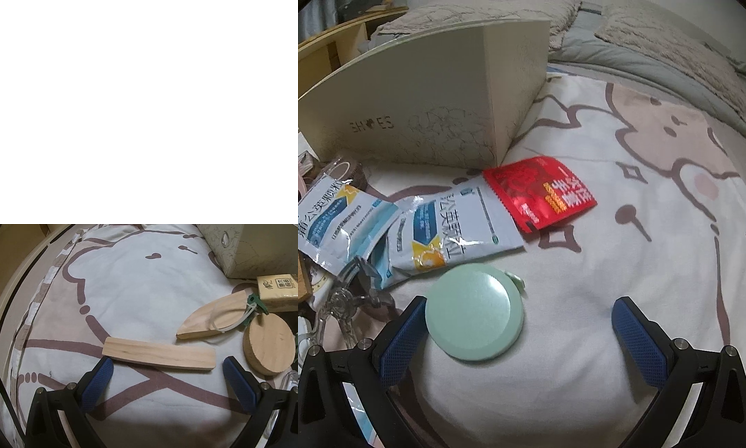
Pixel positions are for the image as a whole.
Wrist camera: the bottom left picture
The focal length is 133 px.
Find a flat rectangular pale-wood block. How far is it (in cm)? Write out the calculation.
Location: (159, 354)
Edges: (157, 366), (160, 343)
Size in pixels = sqrt((160 - 157)^2 + (366 - 343)^2) = 23 px
Physical size: about 1.9 cm
Depth = focal length * physical size / size in pixels = 133 * 1.9 / 23 = 11.0 cm
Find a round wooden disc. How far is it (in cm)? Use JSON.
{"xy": [270, 343], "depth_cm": 9.8}
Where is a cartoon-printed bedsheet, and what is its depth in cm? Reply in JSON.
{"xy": [129, 284], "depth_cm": 15.8}
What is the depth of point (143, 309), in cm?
13.9
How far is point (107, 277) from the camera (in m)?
0.16
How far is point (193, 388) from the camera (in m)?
0.10
